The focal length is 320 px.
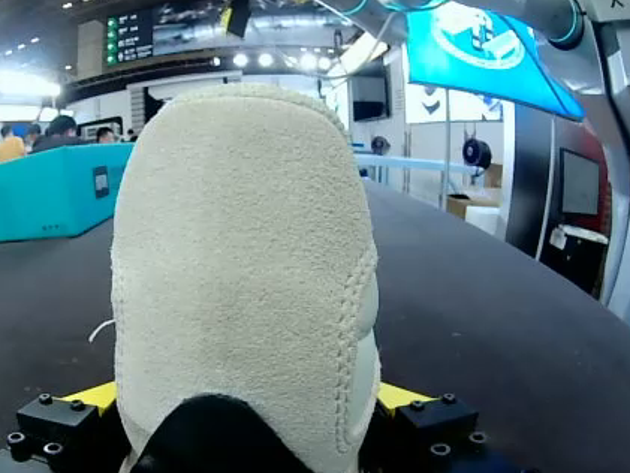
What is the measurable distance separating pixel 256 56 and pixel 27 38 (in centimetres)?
496.7

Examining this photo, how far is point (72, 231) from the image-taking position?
370 mm

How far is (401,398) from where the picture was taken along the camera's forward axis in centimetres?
8.7

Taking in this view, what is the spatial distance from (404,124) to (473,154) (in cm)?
225.4

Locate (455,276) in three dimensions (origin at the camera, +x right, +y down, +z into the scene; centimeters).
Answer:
(14.3, 3.6, 29.5)

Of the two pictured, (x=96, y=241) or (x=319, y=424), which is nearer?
(x=319, y=424)

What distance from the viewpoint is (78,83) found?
465.4cm

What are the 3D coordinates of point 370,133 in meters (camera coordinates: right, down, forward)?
(1.079, -1.888, 5.626)

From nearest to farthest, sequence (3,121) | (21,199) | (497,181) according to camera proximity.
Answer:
(21,199)
(497,181)
(3,121)

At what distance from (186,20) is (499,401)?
22.125 feet

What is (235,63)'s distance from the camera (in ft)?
17.759

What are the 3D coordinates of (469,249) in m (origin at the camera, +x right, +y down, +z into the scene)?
(0.205, 0.013, 0.383)

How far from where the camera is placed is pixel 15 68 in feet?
11.537

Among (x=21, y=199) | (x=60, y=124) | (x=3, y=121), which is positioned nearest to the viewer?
(x=21, y=199)

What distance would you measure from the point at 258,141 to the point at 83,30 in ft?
24.593

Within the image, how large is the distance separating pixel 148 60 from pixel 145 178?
694.4 centimetres

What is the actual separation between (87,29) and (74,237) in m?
7.089

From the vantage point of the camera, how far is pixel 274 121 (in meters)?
0.059

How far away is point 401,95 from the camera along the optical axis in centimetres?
475.3

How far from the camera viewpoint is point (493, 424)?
0.388 ft

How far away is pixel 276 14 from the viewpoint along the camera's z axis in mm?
4939

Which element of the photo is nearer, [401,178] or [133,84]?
[401,178]
